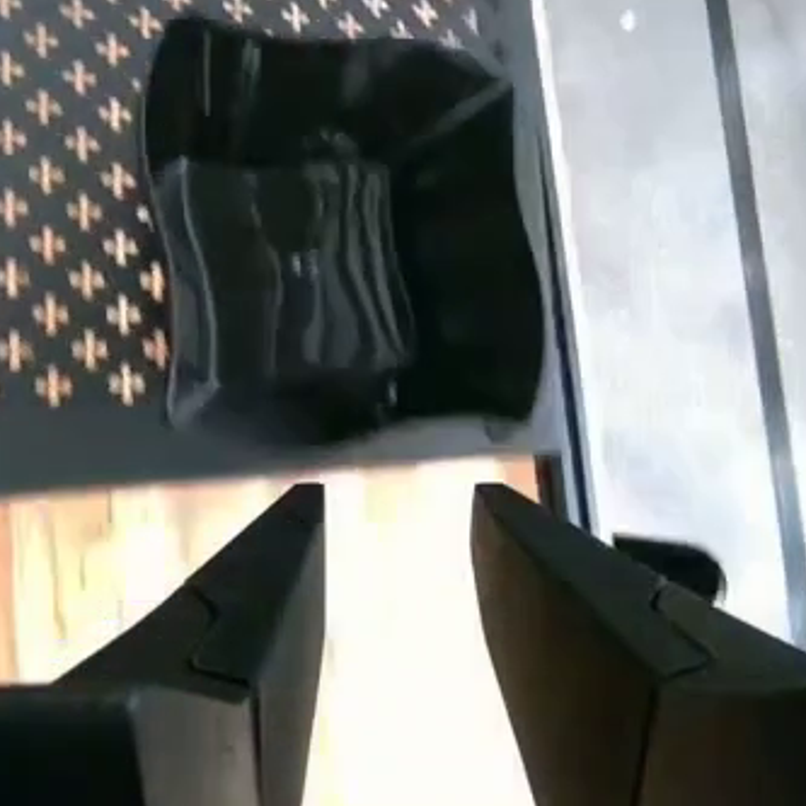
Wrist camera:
Sideways and up-down adjustment to point the claw at the square mini plate at (332, 231)? [centimetres] Roughly is fine. Answer: Translate 1cm to the left and 2cm up.
Along the line the hand is pointing, how far ahead of the fingertips does the square mini plate at (332, 231) lie? [centimetres] Roughly is fine. Answer: About 10cm.
